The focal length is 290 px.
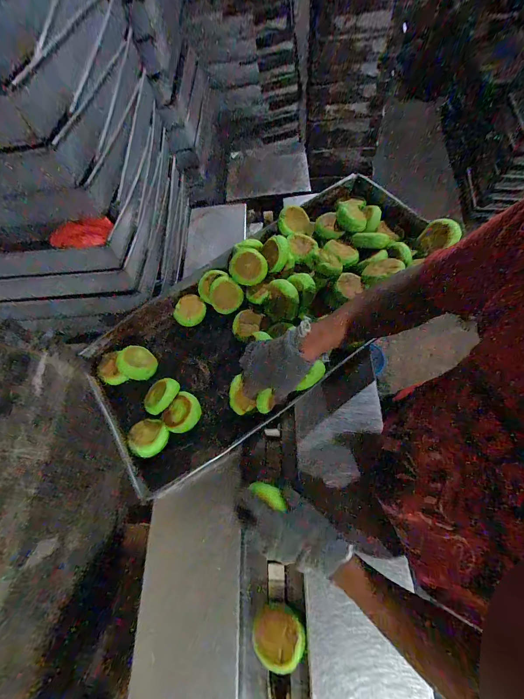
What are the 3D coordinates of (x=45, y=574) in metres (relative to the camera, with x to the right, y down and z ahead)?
(-0.660, 0.687, 0.897)

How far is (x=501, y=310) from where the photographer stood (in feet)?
1.501

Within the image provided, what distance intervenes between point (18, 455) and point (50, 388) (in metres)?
0.207

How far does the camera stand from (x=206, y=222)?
84.4 cm

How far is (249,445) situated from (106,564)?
926 mm

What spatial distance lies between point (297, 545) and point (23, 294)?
0.745 metres

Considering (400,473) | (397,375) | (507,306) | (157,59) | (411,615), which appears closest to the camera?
(411,615)

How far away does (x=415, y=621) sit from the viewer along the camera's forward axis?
0.366 m

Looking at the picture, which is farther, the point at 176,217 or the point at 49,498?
the point at 49,498

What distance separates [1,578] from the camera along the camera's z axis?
0.795 metres

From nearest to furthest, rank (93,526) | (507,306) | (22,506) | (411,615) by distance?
(411,615), (507,306), (22,506), (93,526)

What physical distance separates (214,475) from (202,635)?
0.788 ft

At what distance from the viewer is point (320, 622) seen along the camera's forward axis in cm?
44.2

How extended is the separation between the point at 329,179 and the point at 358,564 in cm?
102.3

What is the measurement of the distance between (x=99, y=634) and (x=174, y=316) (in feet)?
3.782

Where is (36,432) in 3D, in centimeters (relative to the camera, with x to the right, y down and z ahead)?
(-69.5, 25.5, 90.8)

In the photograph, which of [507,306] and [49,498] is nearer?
[507,306]

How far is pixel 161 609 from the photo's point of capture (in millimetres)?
491

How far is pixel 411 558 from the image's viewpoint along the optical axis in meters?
0.425

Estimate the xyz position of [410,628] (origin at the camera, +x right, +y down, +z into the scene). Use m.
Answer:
(0.183, 0.344, 0.362)

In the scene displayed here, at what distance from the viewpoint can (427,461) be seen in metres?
0.491

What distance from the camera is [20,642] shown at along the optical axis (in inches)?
32.37

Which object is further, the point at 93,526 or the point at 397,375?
the point at 93,526
